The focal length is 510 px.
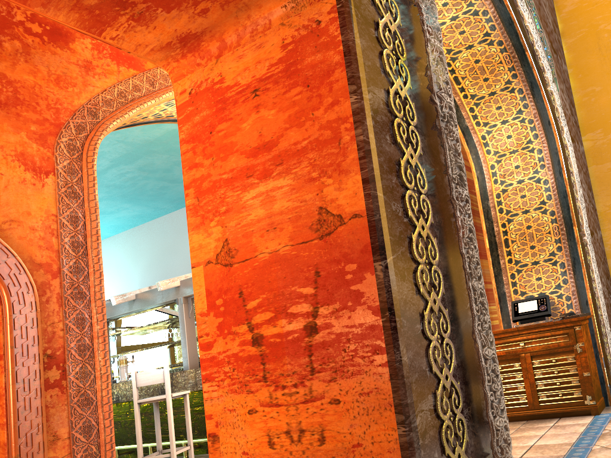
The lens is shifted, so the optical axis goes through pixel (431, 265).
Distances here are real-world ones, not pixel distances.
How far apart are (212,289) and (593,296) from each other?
4.70 meters

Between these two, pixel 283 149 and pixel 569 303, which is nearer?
pixel 283 149

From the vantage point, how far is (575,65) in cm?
811

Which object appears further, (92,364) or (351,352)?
(92,364)

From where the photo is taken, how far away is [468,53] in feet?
18.4

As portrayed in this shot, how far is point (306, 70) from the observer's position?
88.1 inches

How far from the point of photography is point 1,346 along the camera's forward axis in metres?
3.51

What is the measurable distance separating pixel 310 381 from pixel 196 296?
81 cm

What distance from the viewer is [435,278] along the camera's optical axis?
234 centimetres

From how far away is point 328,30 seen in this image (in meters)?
2.19

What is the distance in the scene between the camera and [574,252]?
595cm

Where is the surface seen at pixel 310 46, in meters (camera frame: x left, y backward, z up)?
(0.53, -2.23, 0.96)

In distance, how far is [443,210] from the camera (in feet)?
8.51

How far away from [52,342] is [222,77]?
2655 mm

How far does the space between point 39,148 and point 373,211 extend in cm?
349

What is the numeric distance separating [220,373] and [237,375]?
0.12 metres

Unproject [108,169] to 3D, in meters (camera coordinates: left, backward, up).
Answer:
(4.89, -7.73, 1.47)

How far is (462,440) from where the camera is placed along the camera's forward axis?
7.46 feet

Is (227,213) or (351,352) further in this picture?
(227,213)

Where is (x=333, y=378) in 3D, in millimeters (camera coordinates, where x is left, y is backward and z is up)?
(378, -2084, -463)

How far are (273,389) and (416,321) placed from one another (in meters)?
0.71

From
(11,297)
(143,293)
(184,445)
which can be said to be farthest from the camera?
(143,293)

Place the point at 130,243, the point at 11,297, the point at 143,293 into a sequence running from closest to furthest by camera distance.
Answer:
the point at 11,297 < the point at 143,293 < the point at 130,243
